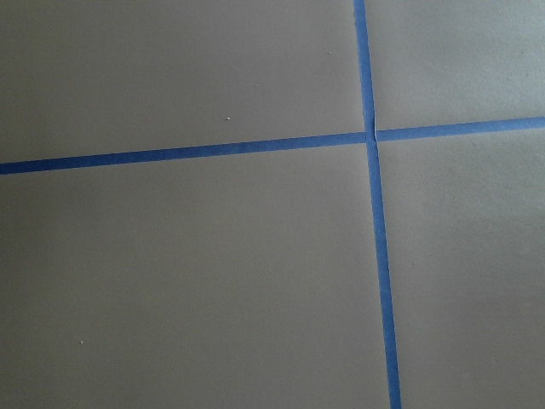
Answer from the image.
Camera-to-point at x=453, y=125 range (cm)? 36.7
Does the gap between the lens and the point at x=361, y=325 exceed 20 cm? Yes
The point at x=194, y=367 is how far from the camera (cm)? 36.2
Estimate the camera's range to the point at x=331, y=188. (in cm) 36.6
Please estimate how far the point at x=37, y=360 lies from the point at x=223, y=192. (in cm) 22.6
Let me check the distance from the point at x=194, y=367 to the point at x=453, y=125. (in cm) 32.2
